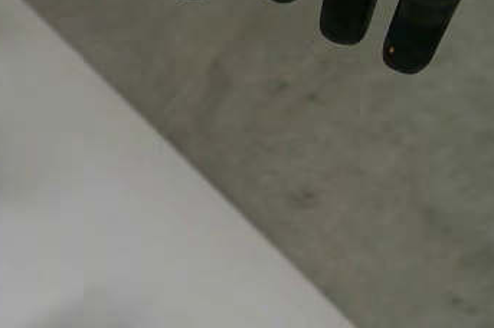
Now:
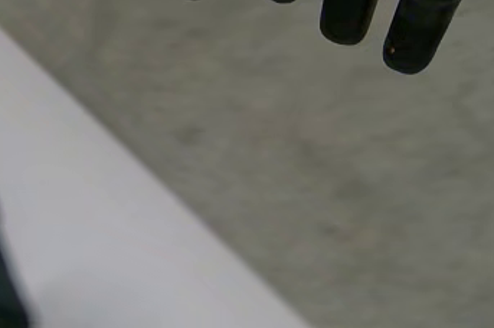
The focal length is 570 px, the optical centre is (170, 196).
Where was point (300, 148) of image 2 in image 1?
[422, 215]
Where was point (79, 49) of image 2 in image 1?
[192, 112]
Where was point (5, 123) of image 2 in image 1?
[128, 187]
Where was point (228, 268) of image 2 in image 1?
out of view
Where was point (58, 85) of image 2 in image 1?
[170, 147]
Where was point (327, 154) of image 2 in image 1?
[452, 221]
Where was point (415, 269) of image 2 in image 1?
out of view
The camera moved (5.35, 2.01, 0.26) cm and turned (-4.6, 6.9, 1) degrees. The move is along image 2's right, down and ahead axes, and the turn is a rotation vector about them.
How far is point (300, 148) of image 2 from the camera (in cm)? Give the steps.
Match in image 1: (422, 215)
Lens distortion: small
With the camera's turn undone = (422, 215) rotated by (4.6, -6.9, -1) degrees = (344, 166)
Parallax in x = 344 - 300 = 44 px
Pixels from centre = 344 - 170 = 174 px
Depth = (focal length * move right - pixels from centre * move ahead) / parallax = (570 * 5.35 - 174 * 0.26) / 44 = (3049.5 - 45.24) / 44 = 3004.26 / 44 = 68.3 cm
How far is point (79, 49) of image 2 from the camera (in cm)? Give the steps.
Match in image 1: (192, 112)
Lens distortion: small
With the camera's turn undone = (192, 112) rotated by (4.6, -6.9, -1) degrees = (121, 64)
Parallax in x = 121 - 79 = 42 px
Pixels from centre = 121 - 170 = -49 px
Depth = (focal length * move right - pixels from centre * move ahead) / parallax = (570 * 5.35 - (-49) * 0.26) / 42 = (3049.5 - (-12.74)) / 42 = 3062.24 / 42 = 72.9 cm
